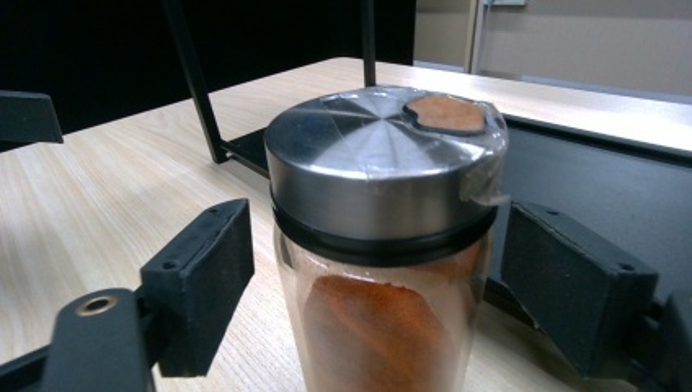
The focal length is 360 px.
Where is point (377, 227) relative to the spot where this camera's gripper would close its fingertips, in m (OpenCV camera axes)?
(-0.002, 0.000, -0.038)

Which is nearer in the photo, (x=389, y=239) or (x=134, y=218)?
(x=389, y=239)

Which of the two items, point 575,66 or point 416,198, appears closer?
point 416,198

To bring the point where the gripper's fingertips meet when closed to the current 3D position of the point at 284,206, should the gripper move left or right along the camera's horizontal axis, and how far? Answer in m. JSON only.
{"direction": "left", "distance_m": 0.023}

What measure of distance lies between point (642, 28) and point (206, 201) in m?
1.544

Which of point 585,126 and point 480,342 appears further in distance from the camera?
point 585,126

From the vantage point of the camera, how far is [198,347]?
6.7 centimetres

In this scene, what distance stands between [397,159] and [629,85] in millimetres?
1639

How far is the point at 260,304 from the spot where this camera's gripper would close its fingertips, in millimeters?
118

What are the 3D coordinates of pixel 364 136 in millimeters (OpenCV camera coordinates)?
(5, -14, 84)

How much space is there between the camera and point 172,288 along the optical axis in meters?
0.062

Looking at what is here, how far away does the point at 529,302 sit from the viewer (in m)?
0.088

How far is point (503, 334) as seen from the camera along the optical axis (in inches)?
6.91

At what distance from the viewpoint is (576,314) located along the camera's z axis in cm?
7.4

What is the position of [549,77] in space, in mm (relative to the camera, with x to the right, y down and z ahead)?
(842, -490, 1457)

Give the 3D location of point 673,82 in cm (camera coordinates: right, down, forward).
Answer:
(111.7, -38.7, 120.4)

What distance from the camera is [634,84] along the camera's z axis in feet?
4.189

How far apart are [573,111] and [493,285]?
31.0 cm

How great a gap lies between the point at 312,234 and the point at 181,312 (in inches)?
1.18

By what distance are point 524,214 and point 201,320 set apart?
78 mm

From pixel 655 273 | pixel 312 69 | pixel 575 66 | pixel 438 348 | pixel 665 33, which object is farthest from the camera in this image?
pixel 575 66

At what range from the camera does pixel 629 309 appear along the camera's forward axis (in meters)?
0.066

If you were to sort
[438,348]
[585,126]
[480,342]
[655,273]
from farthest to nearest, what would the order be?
1. [585,126]
2. [480,342]
3. [438,348]
4. [655,273]

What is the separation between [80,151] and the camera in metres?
0.393

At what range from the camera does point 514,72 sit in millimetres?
1546

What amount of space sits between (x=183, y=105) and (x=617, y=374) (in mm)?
553

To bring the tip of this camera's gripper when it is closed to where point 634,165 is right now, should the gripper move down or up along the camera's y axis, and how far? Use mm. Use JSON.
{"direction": "up", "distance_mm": 31}
